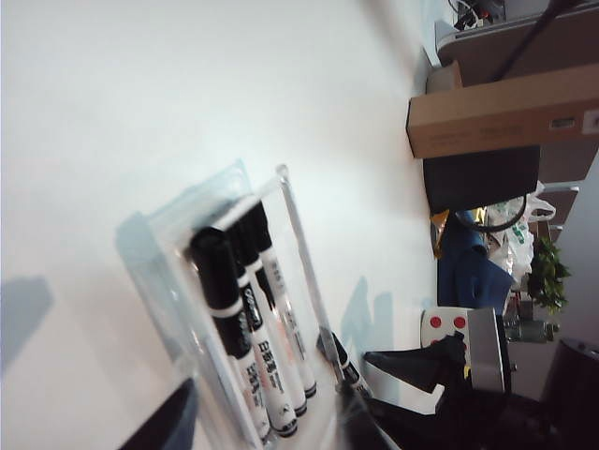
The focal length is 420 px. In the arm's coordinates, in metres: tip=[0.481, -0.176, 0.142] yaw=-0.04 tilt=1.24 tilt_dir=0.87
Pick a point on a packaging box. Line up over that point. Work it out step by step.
Packaging box: pixel (169, 282)
Where the gripper would land: (16, 382)
Offset right in the image ≈ 0.057 m
Offset up in the image ≈ 0.044 m
Image right, in the arm's axes = (cos(yaw), sin(yaw)) = (cos(-0.04), sin(-0.04)) = (0.999, -0.040)
Image up, in the arm's axes = (-sin(yaw), cos(yaw)) = (0.040, 0.999)
Move = offset right × image right + offset up × image up = 0.057 × (0.999, -0.040) + 0.044 × (0.040, 0.999) = (0.059, 0.042) m
Target = tip + move = (0.481, -0.176) + (0.059, 0.042) = (0.540, -0.134) m
Distance to move = √(0.059² + 0.042²) = 0.072 m
Lined up before the move (within 0.02 m)? 0.072 ≥ 0.02, so no
